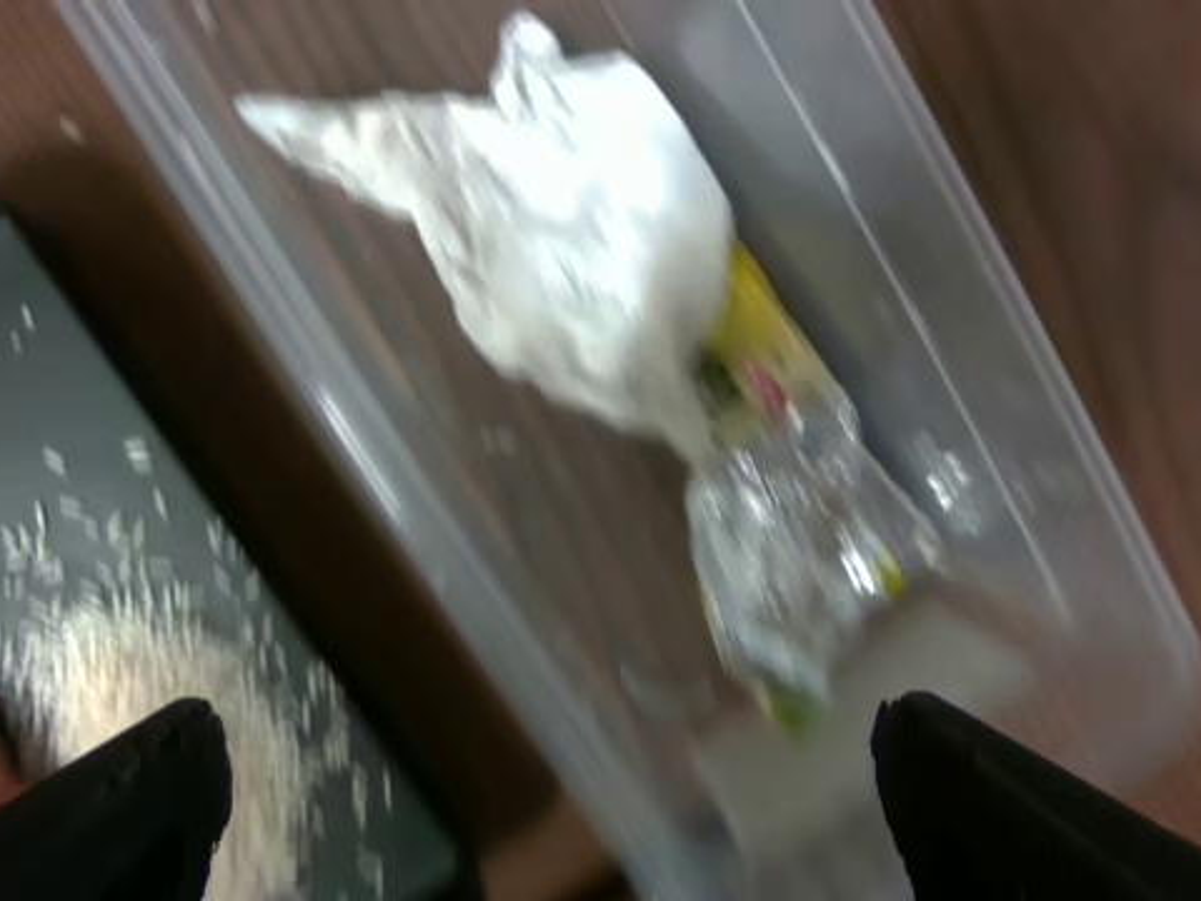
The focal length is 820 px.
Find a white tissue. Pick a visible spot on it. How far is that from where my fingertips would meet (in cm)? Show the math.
Where the fingertips would meet: pixel (538, 739), depth ≈ 9.5 cm
White tissue: pixel (549, 178), depth ≈ 23.1 cm
Forward = object depth - fingertip depth = 23.1 - 9.5 = 13.6 cm
Right of the fingertips ≈ 0.2 cm
Down from the fingertips ≈ -11.1 cm
Straight-line distance = √(forward² + right² + down²) = √(13.6² + 0.2² + (-11.1)²) = 17.6 cm
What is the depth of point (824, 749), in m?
0.281
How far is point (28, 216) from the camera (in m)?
0.240
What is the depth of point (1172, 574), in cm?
29.0
